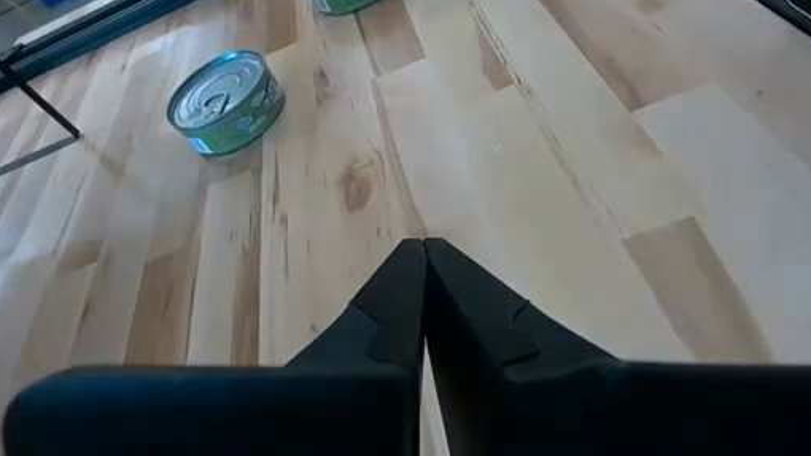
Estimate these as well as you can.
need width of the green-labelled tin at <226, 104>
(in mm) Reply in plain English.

To fit around the green-labelled tin at <226, 104>, the fingers should spread 77 mm.

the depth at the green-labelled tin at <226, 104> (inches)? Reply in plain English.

Seen from the camera, the green-labelled tin at <226, 104> lies at a depth of 14.7 in.

